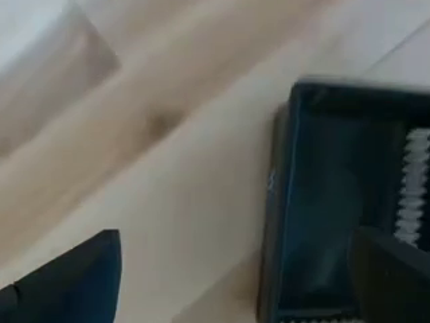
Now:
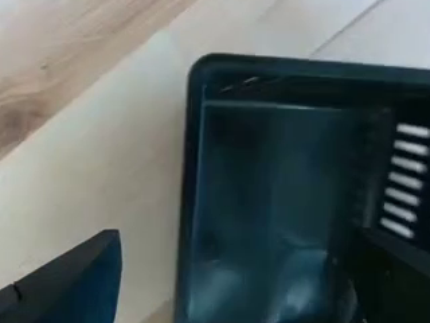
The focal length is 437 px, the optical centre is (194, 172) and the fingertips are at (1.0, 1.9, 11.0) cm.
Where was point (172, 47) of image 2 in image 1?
[261, 78]
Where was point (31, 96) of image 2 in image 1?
[173, 108]
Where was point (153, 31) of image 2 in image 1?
[250, 68]
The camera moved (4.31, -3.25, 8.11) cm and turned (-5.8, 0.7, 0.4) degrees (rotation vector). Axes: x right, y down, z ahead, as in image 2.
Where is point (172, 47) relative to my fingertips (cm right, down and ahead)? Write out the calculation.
Match in image 1: (261, 78)
Lens distortion: small
Corrected for the turn = (261, 78) rotated by (5.8, -0.7, -0.4) degrees = (256, 30)
Parallax in x = 256 - 172 = 84 px
Pixels from centre = 256 - 194 = 62 px
Depth = (focal length * move right - pixels from centre * move ahead) / parallax = (437 * 4.31 - 62 * 8.11) / 84 = (1883.47 - 502.82) / 84 = 1380.65 / 84 = 16.4 cm
Right of the camera = (x - centre x) * depth / focal length = (172 - 194) * 16.4 / 437 = -0.8 cm
Down from the camera = (y - centre y) * depth / focal length = (47 - 172) * 16.4 / 437 = -4.7 cm
Offset = (right, down, depth) - fingertips = (-0.8, -4.7, 16.4) - (1.0, 1.9, 11.0) = (-1.8, -6.6, 5.4) cm
Would the fingertips close on that exact spot? no
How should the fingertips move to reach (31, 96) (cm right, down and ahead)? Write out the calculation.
Match in image 1: (173, 108)
Lens distortion: small
Corrected for the turn = (173, 108) rotated by (5.8, -0.7, -0.4) degrees = (167, 62)
Parallax in x = 167 - 31 = 136 px
Pixels from centre = 167 - 194 = -27 px
Depth = (focal length * move right - pixels from centre * move ahead) / parallax = (437 * 4.31 - (-27) * 8.11) / 136 = (1883.47 - (-218.97)) / 136 = 2102.44 / 136 = 15.5 cm
Right of the camera = (x - centre x) * depth / focal length = (31 - 194) * 15.5 / 437 = -5.8 cm
Down from the camera = (y - centre y) * depth / focal length = (96 - 172) * 15.5 / 437 = -2.7 cm
Offset = (right, down, depth) - fingertips = (-5.8, -2.7, 15.5) - (1.0, 1.9, 11.0) = (-6.8, -4.6, 4.5) cm
Would the fingertips close on that exact spot? no
